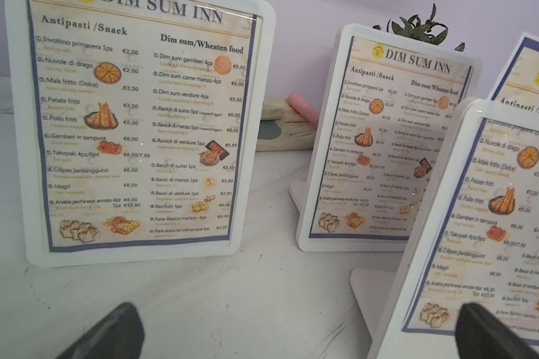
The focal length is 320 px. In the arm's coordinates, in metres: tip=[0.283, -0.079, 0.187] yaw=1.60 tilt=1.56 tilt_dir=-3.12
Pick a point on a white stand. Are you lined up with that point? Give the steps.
White stand: at (372, 289)
Spot straight below the gripper: below the picture
Offset right in the picture ≈ 0.120 m
Offset up in the picture ≈ 0.161 m
Picture right, in the arm's axes = (cos(yaw), sin(yaw)) = (cos(1.60), sin(1.60)) = (-0.029, 1.000)
Picture up, in the arm's axes = (-sin(yaw), cos(yaw)) = (-1.000, -0.029)
Move = offset right × picture right + offset up × picture up = 0.120 × (-0.029, 1.000) + 0.161 × (-1.000, -0.029) = (-0.164, 0.115) m
Target = tip + move = (0.283, -0.079) + (-0.164, 0.115) = (0.119, 0.036) m
Distance to move = √((-0.164)² + 0.115²) = 0.200 m
Lined up (within 0.02 m)? 0.200 ≥ 0.02, so no
